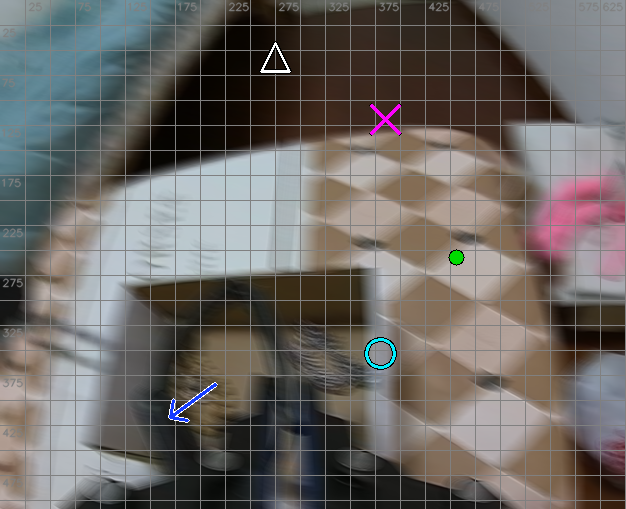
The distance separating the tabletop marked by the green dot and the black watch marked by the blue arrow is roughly 10 inches.
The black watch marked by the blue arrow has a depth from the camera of 4 inches.
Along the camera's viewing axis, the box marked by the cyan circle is 7 inches out.
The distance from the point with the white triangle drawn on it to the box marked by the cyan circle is 65 inches.
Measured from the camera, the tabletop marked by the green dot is 11 inches away.
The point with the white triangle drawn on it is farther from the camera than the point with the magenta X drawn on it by 17 inches.
